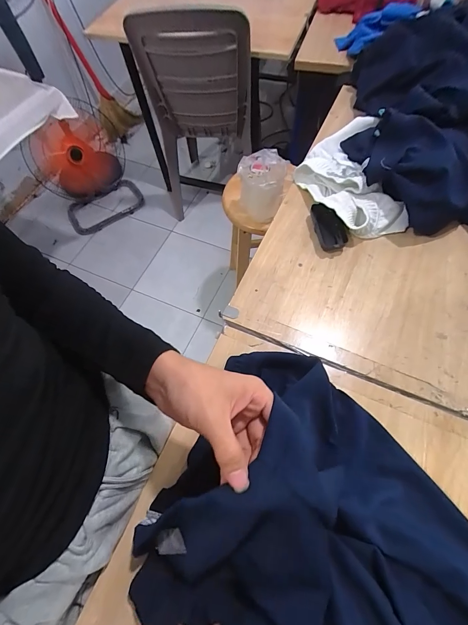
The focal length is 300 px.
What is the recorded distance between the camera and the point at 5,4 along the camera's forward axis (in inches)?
49.48

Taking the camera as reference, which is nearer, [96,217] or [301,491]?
[301,491]

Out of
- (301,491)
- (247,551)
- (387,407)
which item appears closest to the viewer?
(301,491)

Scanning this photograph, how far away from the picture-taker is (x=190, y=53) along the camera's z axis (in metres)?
1.10

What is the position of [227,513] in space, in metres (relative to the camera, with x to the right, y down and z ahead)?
(-0.006, 0.180, 0.270)

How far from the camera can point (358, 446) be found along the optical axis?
0.43 metres

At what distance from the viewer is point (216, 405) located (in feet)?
0.88

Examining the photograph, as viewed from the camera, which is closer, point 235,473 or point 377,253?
point 235,473

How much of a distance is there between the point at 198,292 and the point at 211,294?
0.07 meters

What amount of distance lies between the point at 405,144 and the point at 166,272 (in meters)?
1.34

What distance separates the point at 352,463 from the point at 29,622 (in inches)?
16.61

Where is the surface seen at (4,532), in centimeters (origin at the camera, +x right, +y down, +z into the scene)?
(-22.6, 21.6, 29.8)

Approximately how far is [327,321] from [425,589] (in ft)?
1.18

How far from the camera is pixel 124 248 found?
6.220 ft

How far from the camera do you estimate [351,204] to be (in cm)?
57.7

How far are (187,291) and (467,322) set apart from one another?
49.31 inches

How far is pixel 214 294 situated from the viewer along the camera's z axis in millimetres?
1524

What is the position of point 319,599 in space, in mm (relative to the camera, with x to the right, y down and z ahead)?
(86, 287, 302)

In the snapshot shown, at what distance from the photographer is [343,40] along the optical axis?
40.72 inches

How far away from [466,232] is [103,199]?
1.98 meters

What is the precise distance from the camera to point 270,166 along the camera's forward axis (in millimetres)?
770

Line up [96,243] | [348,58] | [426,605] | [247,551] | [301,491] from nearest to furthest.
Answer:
1. [301,491]
2. [247,551]
3. [426,605]
4. [348,58]
5. [96,243]

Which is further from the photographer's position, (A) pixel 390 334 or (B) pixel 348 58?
(B) pixel 348 58
